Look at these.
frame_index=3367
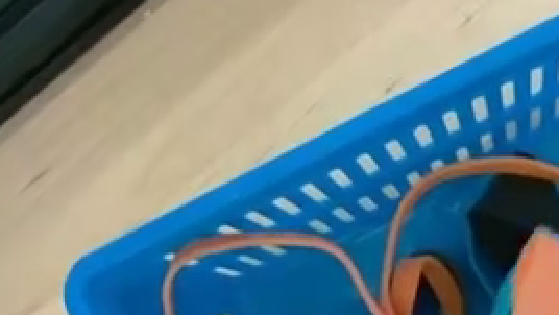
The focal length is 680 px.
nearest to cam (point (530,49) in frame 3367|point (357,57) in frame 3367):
Point (530,49) in frame 3367.
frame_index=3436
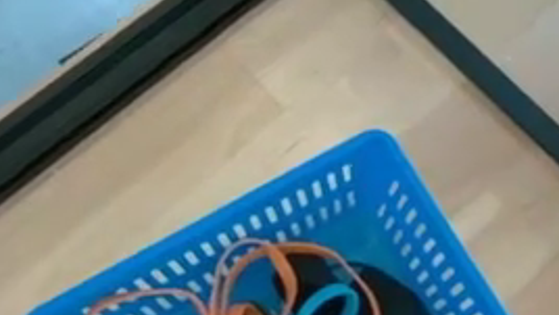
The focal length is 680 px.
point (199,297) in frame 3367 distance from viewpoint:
17.8 cm.
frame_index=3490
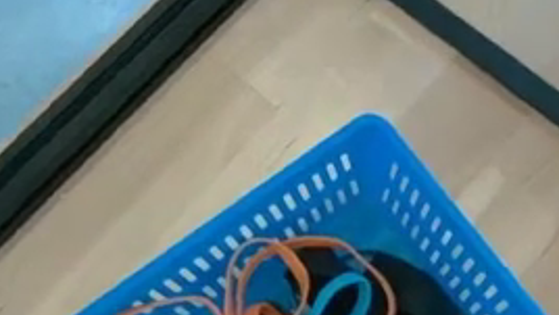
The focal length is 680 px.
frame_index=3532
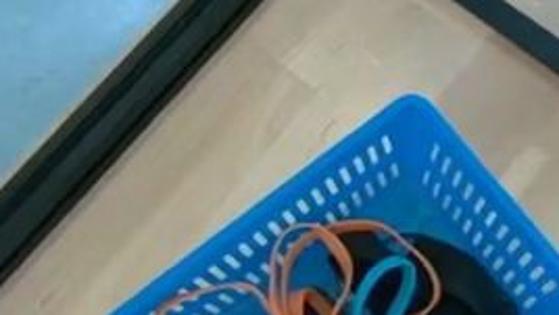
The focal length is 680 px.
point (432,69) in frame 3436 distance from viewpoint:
34.1 cm.
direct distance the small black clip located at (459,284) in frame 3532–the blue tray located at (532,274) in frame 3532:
3.1 cm.
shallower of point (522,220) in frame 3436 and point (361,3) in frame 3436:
Point (522,220) in frame 3436.
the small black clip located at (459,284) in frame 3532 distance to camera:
26.5 cm.
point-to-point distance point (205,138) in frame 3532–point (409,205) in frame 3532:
10.2 cm.
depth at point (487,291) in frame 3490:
25.3 cm.
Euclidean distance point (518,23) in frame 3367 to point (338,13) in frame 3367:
5.2 cm.
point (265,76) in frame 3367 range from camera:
20.9 cm.
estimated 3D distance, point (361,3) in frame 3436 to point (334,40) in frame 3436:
2.6 cm.
